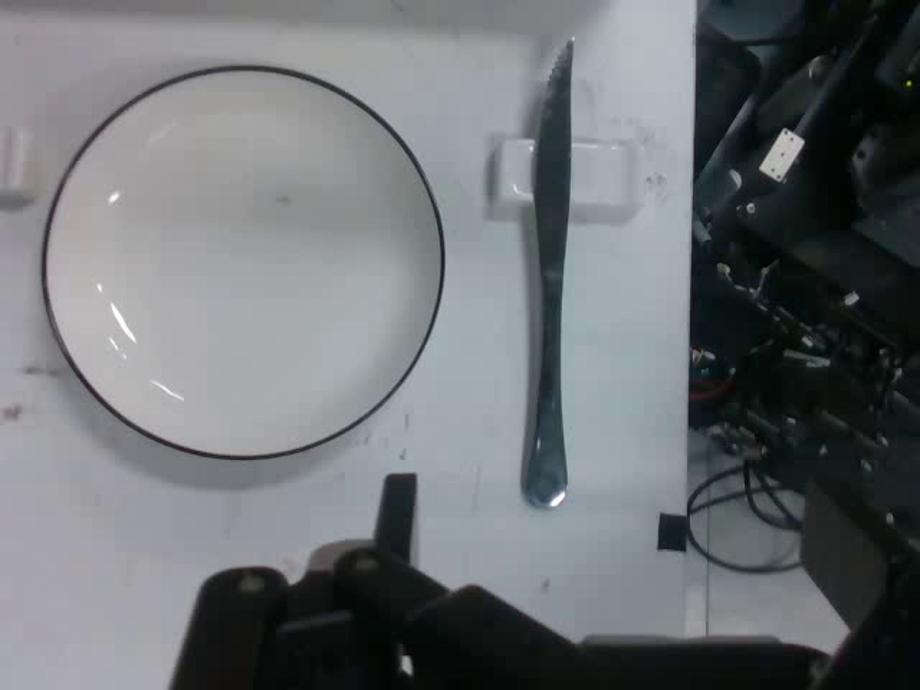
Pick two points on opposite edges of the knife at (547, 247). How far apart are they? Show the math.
True span ≈ 21.3 cm
Edge pixels: (544, 506), (550, 77)
Span in the image = √((550 − 544)² + (506 − 77)²) = 429 px
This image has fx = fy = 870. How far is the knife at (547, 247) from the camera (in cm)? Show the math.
Depth = focal length × true span / span in the image = 870 × 21.3 / 429 = 43.2 cm
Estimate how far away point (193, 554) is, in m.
0.41
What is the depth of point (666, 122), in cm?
44.6
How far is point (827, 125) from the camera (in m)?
0.76
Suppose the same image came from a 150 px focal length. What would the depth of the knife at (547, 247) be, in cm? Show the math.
Depth = focal length × true span / span in the image = 150 × 21.3 / 429 = 7.4 cm
